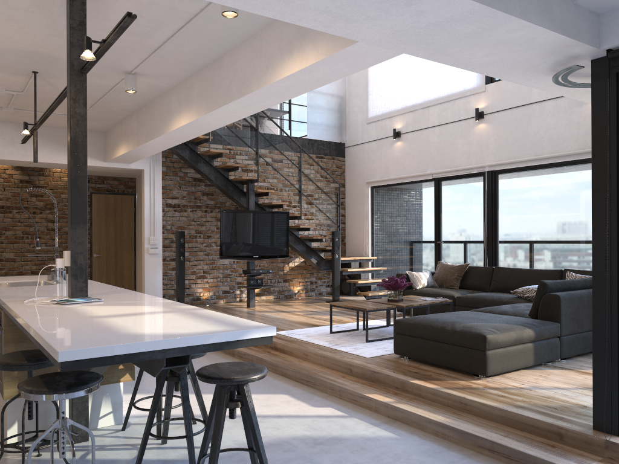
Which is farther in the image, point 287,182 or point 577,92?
point 287,182

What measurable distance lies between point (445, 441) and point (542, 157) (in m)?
4.88

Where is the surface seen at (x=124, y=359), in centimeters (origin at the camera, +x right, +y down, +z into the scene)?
(-64, 41, 185)

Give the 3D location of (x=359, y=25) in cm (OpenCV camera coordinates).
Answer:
(23, -99, 247)

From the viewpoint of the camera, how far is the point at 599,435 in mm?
2885

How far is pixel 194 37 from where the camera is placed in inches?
167

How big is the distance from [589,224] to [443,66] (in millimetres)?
3388

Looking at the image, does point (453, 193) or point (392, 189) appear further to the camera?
point (392, 189)

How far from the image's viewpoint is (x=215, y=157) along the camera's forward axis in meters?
8.25

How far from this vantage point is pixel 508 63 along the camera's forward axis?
3026 millimetres

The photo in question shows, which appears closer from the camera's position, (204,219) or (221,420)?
(221,420)

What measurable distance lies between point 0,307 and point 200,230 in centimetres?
540

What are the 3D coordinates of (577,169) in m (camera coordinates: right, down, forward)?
(3.39, -0.89, 6.77)

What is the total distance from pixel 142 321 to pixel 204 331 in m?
0.42

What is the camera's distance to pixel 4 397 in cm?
329

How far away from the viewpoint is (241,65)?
14.3ft

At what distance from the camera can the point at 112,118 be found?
7.04 metres

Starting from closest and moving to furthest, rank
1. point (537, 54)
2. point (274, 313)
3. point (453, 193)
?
point (537, 54), point (274, 313), point (453, 193)

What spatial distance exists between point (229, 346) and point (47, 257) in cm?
812

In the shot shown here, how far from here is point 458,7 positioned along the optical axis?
2.29 metres

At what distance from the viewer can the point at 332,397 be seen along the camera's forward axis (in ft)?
14.0

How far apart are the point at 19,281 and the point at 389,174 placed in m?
6.34

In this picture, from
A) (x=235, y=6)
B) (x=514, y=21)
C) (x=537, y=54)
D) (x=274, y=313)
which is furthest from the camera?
(x=274, y=313)
